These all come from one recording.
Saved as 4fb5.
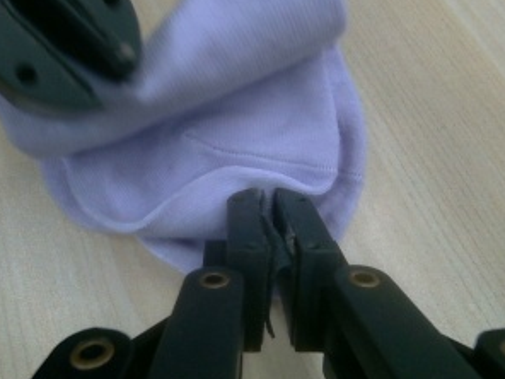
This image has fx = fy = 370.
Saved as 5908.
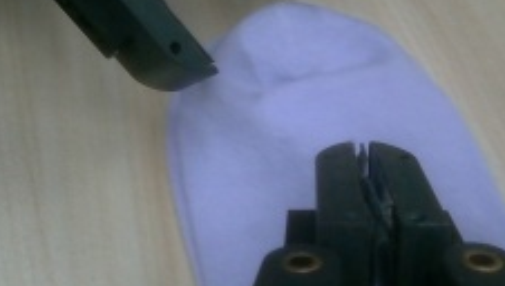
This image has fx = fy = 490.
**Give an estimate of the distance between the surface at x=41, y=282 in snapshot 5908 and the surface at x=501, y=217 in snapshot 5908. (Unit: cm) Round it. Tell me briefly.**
Best guess: 12 centimeters.

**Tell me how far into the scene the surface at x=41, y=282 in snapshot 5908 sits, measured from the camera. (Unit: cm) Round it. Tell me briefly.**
About 14 centimeters from the camera.

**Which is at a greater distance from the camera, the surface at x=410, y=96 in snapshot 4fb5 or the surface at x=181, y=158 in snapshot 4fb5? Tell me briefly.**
The surface at x=410, y=96 in snapshot 4fb5, by depth.

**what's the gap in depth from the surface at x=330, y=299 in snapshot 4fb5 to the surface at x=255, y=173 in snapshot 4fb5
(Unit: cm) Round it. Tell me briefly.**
About 4 centimeters.

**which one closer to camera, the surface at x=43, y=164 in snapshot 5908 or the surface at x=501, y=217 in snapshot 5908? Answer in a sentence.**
The surface at x=501, y=217 in snapshot 5908 is closest.

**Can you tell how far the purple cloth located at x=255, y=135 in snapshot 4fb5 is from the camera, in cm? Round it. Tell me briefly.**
About 10 centimeters.

